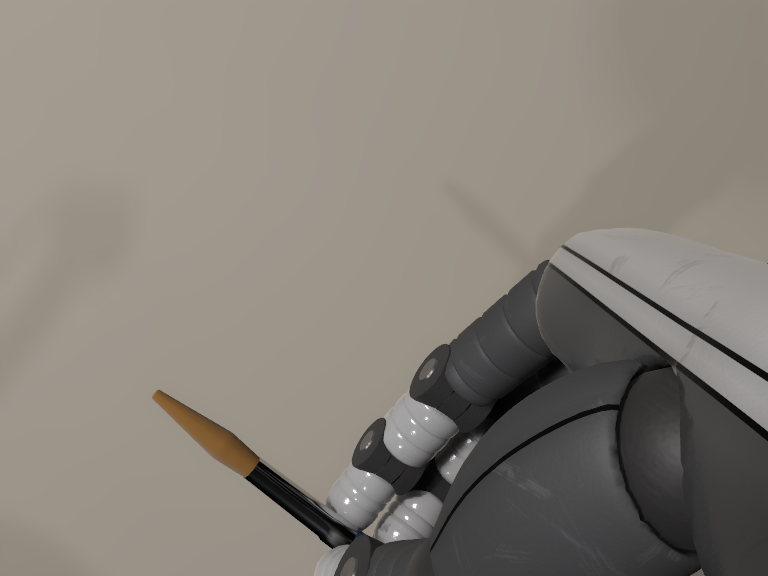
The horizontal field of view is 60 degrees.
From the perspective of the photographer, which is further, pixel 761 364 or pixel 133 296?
pixel 133 296

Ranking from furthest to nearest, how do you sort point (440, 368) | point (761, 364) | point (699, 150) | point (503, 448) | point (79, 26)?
point (699, 150) → point (79, 26) → point (440, 368) → point (503, 448) → point (761, 364)

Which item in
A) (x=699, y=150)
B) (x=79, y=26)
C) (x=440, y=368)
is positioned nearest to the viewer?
(x=440, y=368)

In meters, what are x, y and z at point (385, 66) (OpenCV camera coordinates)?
(0.001, -0.089, 0.271)

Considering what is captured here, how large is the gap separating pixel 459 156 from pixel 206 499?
0.594 ft

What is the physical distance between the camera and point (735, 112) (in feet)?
0.943

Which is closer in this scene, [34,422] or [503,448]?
[503,448]

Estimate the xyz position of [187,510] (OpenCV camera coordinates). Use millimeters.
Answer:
(-84, 96, 288)

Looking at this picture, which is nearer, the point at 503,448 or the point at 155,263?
the point at 503,448

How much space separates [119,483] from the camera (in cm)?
28.4

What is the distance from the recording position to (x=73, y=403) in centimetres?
27.7

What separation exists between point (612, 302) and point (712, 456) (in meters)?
0.037

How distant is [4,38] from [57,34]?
0.020m

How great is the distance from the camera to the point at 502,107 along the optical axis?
27.8 cm

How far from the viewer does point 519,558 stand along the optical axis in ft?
0.289

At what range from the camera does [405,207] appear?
0.279 meters

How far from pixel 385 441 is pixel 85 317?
0.165 metres

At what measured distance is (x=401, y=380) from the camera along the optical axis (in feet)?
0.950

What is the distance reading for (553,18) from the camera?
0.275 m

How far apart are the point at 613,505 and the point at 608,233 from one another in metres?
0.057

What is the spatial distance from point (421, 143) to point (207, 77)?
8.9cm

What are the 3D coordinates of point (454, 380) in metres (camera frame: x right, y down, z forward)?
(0.016, 0.021, 0.153)

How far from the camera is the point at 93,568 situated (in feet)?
0.944
